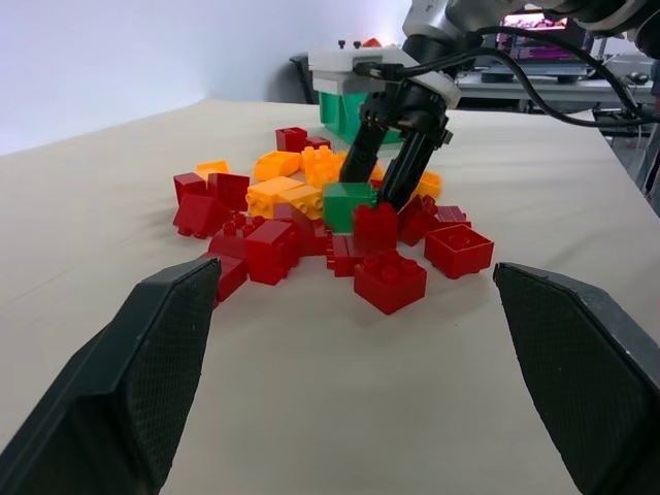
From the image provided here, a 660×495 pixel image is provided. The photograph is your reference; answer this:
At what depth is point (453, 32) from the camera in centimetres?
27.8

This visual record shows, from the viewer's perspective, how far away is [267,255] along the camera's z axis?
25.7 centimetres

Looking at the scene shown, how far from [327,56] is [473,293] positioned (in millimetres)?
189

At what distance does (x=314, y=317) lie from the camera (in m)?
0.236

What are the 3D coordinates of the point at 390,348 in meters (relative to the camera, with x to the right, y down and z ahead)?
(0.031, 0.051, 0.210)

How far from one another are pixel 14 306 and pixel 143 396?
0.256m

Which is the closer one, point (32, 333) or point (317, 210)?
point (32, 333)

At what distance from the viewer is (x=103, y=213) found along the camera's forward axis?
0.373m

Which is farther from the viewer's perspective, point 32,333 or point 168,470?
point 32,333

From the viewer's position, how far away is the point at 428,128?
286mm

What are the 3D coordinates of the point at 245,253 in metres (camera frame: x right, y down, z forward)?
(-0.054, 0.003, 0.264)

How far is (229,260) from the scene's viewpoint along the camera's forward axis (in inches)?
10.48

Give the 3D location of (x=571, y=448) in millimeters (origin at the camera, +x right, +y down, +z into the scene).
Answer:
(44, 36, 72)

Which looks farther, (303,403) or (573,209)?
(573,209)

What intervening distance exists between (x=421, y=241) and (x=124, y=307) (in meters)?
0.267

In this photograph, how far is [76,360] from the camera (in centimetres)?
6.1

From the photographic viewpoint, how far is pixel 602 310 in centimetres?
6.9

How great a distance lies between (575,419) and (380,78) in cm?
25.4

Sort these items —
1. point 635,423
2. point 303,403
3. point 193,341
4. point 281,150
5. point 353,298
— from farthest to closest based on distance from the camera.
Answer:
point 281,150
point 353,298
point 303,403
point 193,341
point 635,423

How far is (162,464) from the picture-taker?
0.069 metres

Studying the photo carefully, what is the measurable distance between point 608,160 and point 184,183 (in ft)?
1.622

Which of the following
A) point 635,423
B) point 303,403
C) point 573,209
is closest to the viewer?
point 635,423

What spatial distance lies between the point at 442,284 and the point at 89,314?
0.724 feet
